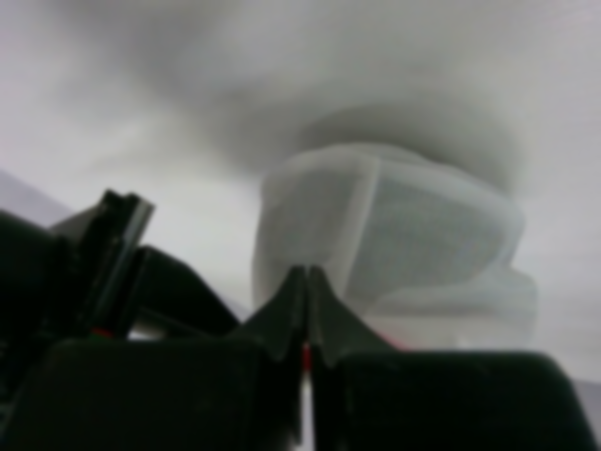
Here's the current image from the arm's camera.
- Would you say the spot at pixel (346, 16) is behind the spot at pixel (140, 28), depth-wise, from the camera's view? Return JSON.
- {"answer": false}
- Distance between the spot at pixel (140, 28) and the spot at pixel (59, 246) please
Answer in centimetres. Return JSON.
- {"answer_cm": 13.3}
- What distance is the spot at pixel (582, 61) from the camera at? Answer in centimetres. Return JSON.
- {"answer_cm": 14.3}
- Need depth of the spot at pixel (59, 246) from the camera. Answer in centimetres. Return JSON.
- {"answer_cm": 12.7}
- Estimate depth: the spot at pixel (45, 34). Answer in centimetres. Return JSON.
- {"answer_cm": 22.4}
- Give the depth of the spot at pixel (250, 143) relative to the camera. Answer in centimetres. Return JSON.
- {"answer_cm": 25.8}
